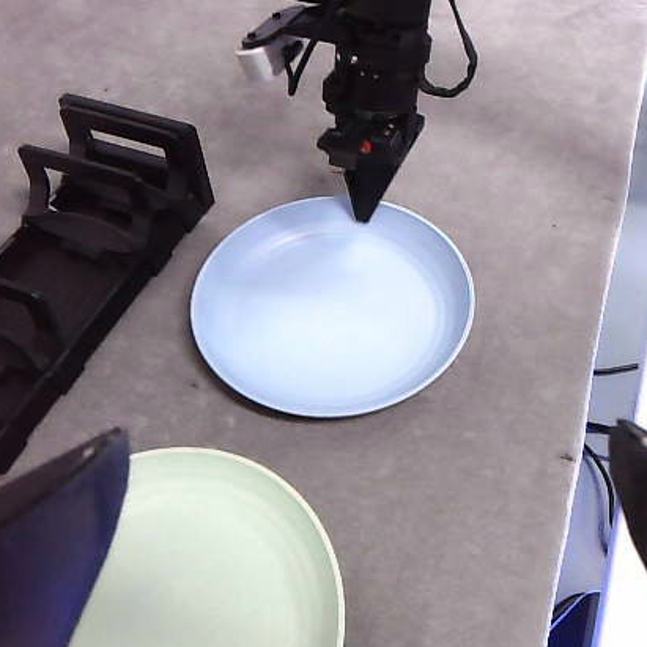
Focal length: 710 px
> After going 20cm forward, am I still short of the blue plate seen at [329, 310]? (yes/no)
Yes
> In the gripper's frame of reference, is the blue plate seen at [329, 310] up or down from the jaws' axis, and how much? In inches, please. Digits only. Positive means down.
4.6
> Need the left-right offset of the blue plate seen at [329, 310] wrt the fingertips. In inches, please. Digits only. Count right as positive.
-1.2
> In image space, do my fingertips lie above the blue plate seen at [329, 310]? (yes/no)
No
